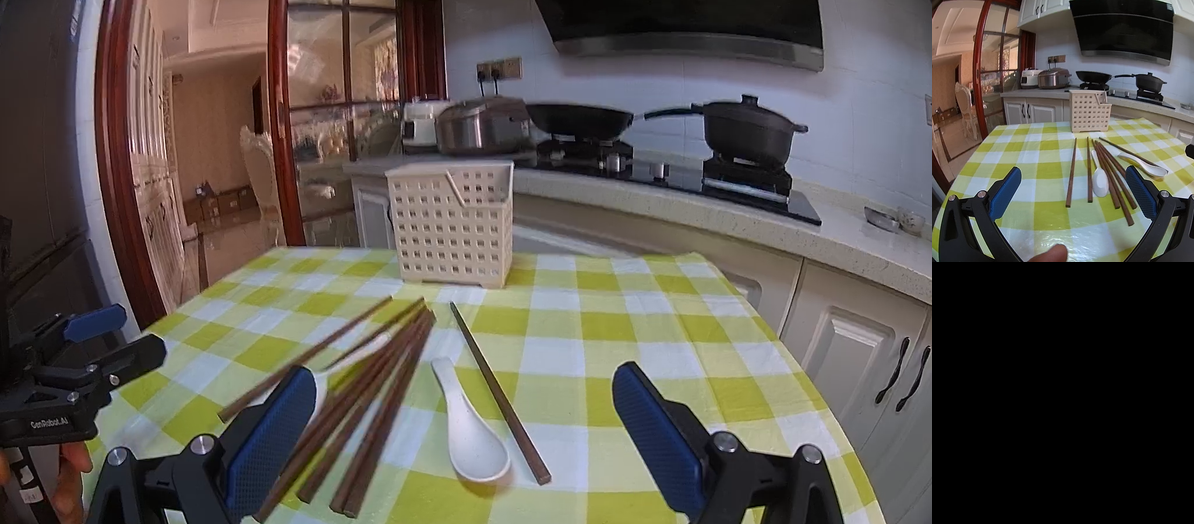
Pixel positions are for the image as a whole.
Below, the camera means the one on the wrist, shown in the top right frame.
<question>dist the wok at pixel x=1093, y=76 to the cream perforated utensil holder at pixel x=1090, y=111?</question>
<answer>Approx. 0.571 metres.</answer>
<question>How much farther into the scene does the spot at pixel x=1030, y=36 lie than the wok at pixel x=1093, y=76?</question>
<answer>Approx. 0.488 metres.</answer>
<question>So how far away from us is the pot at pixel x=1149, y=81 in this picture?</question>
<answer>Approx. 0.668 metres.</answer>
<question>The yellow checked tablecloth at pixel x=1032, y=153 is how far from the camera?</question>
<answer>Approx. 0.334 metres.</answer>
<question>If you stretched a string from the pot at pixel x=1149, y=81 straight to the spot at pixel x=998, y=220, how long would it be?</question>
<answer>Approx. 1.014 metres.</answer>
